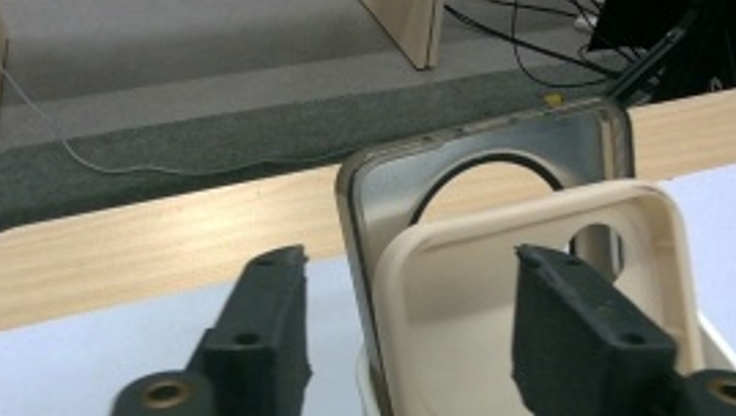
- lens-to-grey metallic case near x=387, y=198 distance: 0.137 metres
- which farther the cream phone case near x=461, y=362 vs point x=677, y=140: point x=677, y=140
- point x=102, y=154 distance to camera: 1.473 metres
